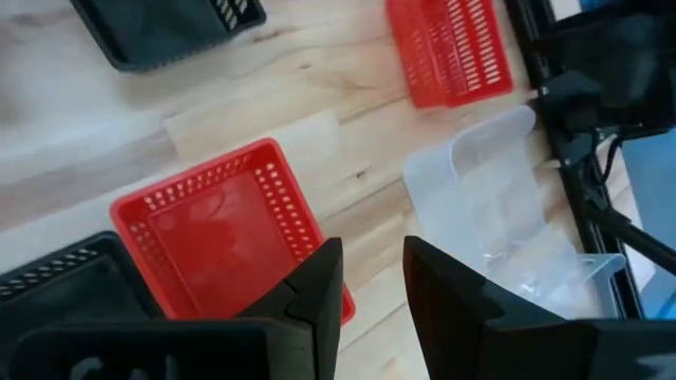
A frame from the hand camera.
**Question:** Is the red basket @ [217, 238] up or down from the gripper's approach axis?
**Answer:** down

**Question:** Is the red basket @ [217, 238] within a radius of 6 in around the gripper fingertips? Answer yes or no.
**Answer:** no

